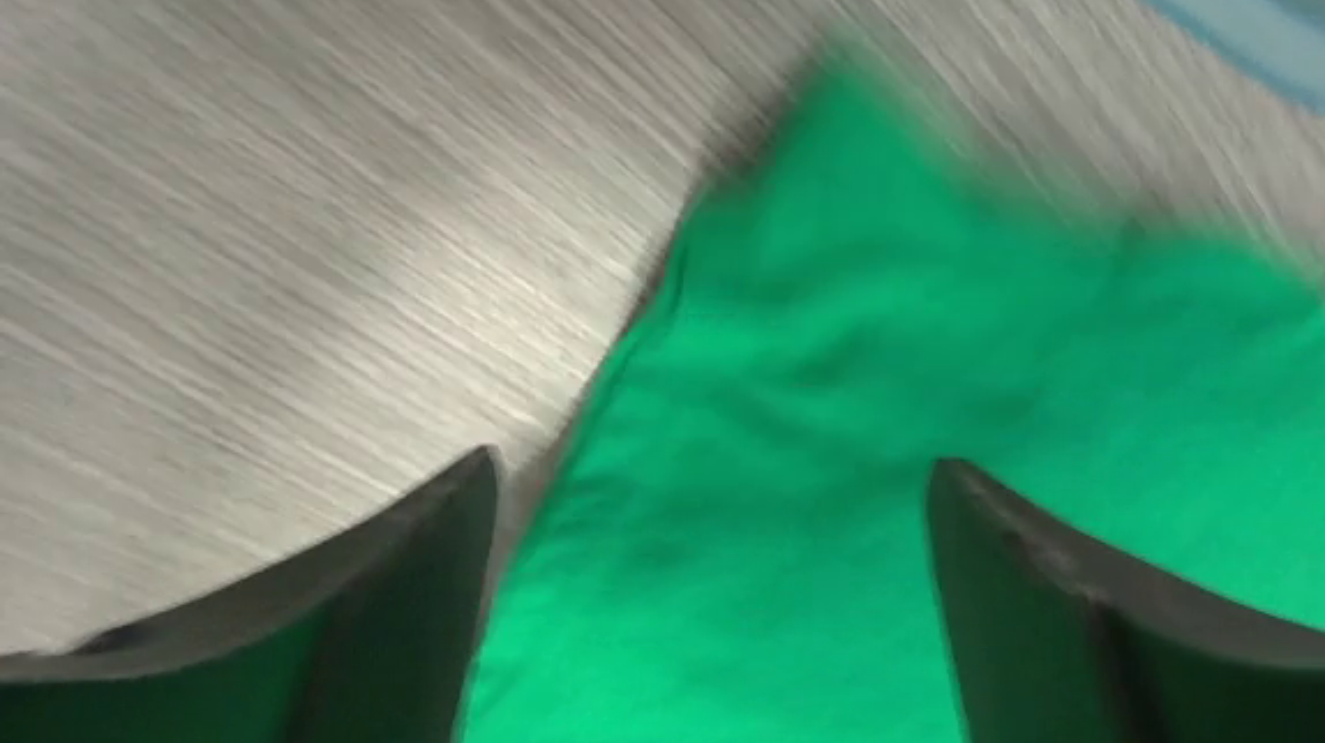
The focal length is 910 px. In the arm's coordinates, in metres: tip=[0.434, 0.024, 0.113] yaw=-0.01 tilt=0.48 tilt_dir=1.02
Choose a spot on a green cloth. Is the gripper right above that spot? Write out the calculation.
Green cloth: at (709, 707)
Where the gripper would land: (626, 263)
Gap right in the picture ≈ 0.020 m
Gap up in the picture ≈ -0.169 m
Picture right, in the arm's axes = (cos(yaw), sin(yaw)) = (cos(-0.01), sin(-0.01)) = (1.000, -0.010)
Picture up, in the arm's axes = (-sin(yaw), cos(yaw)) = (0.010, 1.000)
Move = gap right · picture right + gap up · picture up = 0.020 · (1.000, -0.010) + (-0.169) · (0.010, 1.000) = (0.018, -0.169) m
Goal = tip + move = (0.434, 0.024) + (0.018, -0.169) = (0.452, -0.145) m
Length of the move = √(0.018² + (-0.169)²) = 0.170 m
Lined up (within 0.02 m)? 0.170 ≥ 0.02, so no
